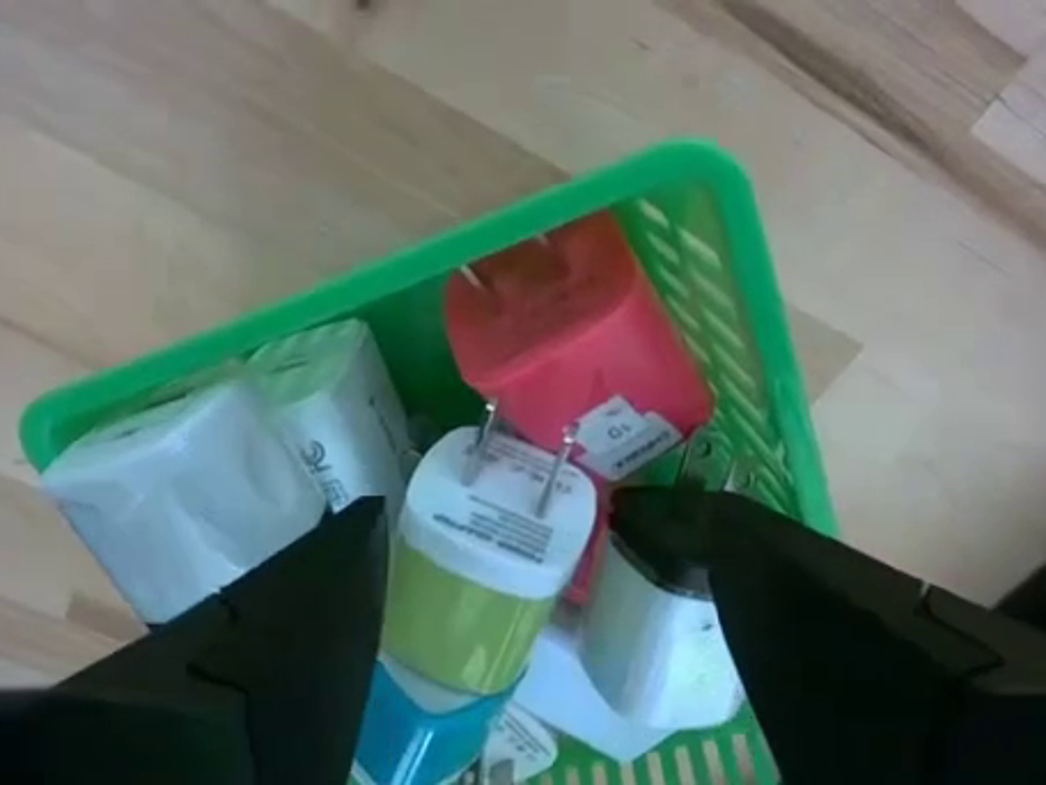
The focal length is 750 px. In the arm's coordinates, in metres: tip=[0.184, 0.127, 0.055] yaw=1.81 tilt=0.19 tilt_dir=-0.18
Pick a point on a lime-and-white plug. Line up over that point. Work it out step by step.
Lime-and-white plug: pixel (496, 572)
Where the gripper would land: (565, 466)
Offset right in the picture ~ -0.010 m
Offset up in the picture ~ -0.009 m
Picture right, in the arm's axes = (cos(yaw), sin(yaw)) = (cos(1.81), sin(1.81)) = (-0.237, 0.972)
Picture up, in the arm's axes = (-sin(yaw), cos(yaw)) = (-0.972, -0.237)
Move = offset right * picture right + offset up * picture up = -0.010 * (-0.237, 0.972) + (-0.009) * (-0.972, -0.237) = (0.011, -0.008) m
Target = tip + move = (0.184, 0.127) + (0.011, -0.008) = (0.195, 0.119) m
Length of the move = sqrt(0.011**2 + (-0.008)**2) = 0.014 m
Already lined up (within 0.02 m)? 0.014 < 0.02, so yes
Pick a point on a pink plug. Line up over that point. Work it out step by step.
Pink plug: pixel (553, 333)
Where the gripper would land: (565, 466)
Offset right in the picture ~ -0.003 m
Offset up in the picture ~ 0.022 m
Picture right, in the arm's axes = (cos(yaw), sin(yaw)) = (cos(1.81), sin(1.81)) = (-0.237, 0.972)
Picture up, in the arm's axes = (-sin(yaw), cos(yaw)) = (-0.972, -0.237)
Move = offset right * picture right + offset up * picture up = -0.003 * (-0.237, 0.972) + 0.022 * (-0.972, -0.237) = (-0.021, -0.008) m
Target = tip + move = (0.184, 0.127) + (-0.021, -0.008) = (0.163, 0.119) m
Length of the move = sqrt((-0.021)**2 + (-0.008)**2) = 0.022 m
Already lined up (within 0.02 m)? 0.022 >= 0.02, so no
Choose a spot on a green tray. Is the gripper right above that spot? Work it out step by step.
Green tray: pixel (751, 253)
Where the gripper would land: (565, 466)
Offset right in the picture ~ 0.021 m
Offset up in the picture ~ 0.040 m
Picture right, in the arm's axes = (cos(yaw), sin(yaw)) = (cos(1.81), sin(1.81)) = (-0.237, 0.972)
Picture up, in the arm's axes = (-sin(yaw), cos(yaw)) = (-0.972, -0.237)
Move = offset right * picture right + offset up * picture up = 0.021 * (-0.237, 0.972) + 0.040 * (-0.972, -0.237) = (-0.044, 0.011) m
Target = tip + move = (0.184, 0.127) + (-0.044, 0.011) = (0.140, 0.138) m
Length of the move = sqrt((-0.044)**2 + 0.011**2) = 0.045 m
Lined up (within 0.02 m)? 0.045 >= 0.02, so no
